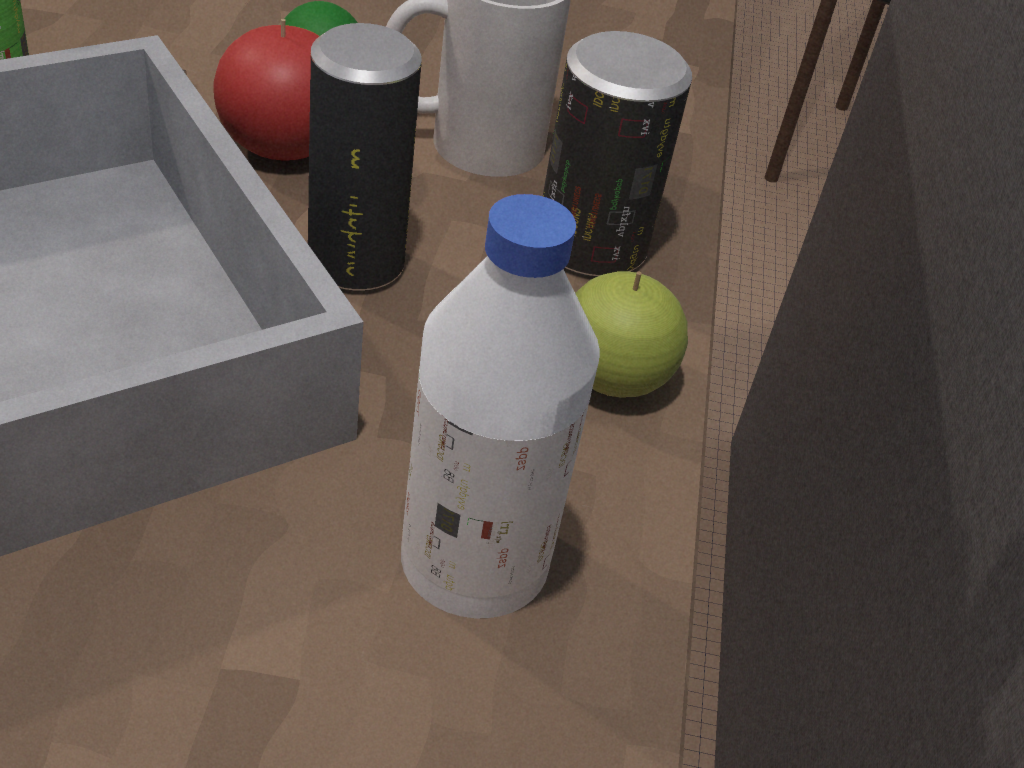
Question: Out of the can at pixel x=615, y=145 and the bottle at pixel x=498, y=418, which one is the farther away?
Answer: The can is further.

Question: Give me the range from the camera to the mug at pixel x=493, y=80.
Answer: 71.8 cm, roughly.

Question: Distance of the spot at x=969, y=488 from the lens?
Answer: About 85.0 cm.

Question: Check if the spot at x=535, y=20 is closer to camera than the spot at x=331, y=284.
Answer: No.

